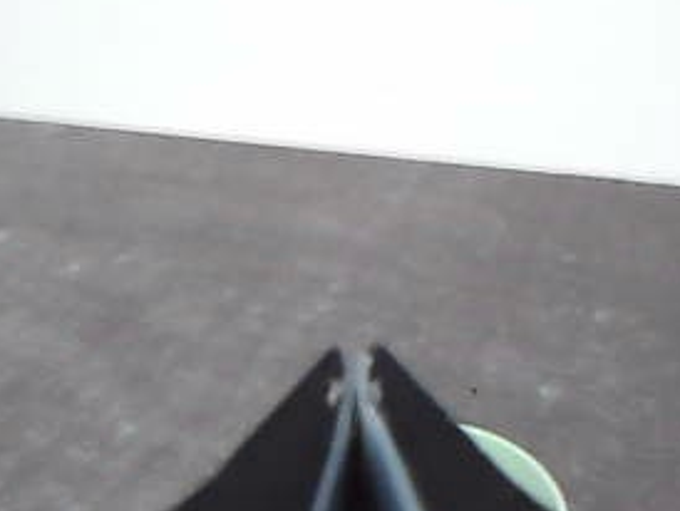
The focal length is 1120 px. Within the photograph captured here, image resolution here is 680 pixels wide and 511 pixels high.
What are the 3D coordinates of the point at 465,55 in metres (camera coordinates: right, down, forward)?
(0.092, -0.147, 0.811)

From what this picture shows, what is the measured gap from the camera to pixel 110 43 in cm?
90.9

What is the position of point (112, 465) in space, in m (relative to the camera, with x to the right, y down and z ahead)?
(-0.114, 0.104, 0.574)

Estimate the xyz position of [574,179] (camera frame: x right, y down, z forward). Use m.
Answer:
(0.175, -0.057, 0.832)

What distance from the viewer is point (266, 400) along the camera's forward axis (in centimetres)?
61.5

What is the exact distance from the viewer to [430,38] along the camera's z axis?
81.3cm

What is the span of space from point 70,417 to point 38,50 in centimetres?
43.3

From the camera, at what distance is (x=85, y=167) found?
89.4cm

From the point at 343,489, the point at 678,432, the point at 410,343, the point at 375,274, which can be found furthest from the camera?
the point at 375,274

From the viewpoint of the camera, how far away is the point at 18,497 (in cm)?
55.7

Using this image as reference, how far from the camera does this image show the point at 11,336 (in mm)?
683

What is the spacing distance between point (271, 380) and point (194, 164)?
30.5cm

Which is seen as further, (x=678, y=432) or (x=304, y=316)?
(x=304, y=316)

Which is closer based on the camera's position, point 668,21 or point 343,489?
point 343,489

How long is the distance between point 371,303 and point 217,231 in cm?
14.8

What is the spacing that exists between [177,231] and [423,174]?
0.633 feet

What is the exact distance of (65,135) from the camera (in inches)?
37.54

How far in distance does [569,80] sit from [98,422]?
1.345 ft

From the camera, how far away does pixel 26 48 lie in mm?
940

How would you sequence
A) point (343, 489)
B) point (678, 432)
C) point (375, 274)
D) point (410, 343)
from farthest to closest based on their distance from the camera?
point (375, 274), point (410, 343), point (678, 432), point (343, 489)

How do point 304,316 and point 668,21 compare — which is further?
point 668,21

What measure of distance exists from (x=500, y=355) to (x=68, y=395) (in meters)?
0.24

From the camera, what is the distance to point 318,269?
28.98 inches
